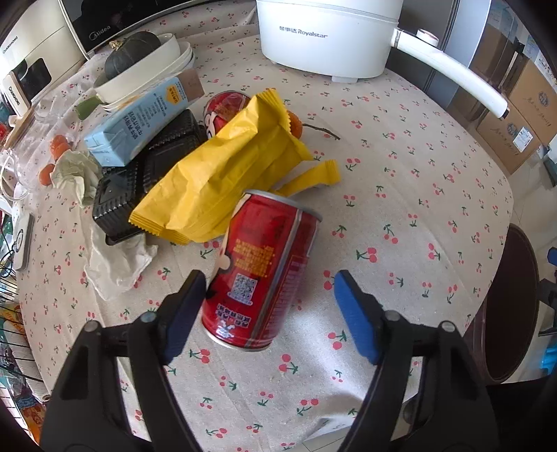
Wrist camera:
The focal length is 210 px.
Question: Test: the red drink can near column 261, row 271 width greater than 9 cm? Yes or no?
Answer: No

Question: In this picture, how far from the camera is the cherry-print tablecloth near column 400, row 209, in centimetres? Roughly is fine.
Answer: 16

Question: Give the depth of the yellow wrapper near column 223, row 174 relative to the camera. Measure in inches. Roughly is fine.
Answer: 5

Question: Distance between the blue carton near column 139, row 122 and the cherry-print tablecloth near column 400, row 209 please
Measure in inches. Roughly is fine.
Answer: 9

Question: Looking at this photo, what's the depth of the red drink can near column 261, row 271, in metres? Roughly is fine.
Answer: 0.10

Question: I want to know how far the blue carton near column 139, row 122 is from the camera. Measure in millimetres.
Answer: 131

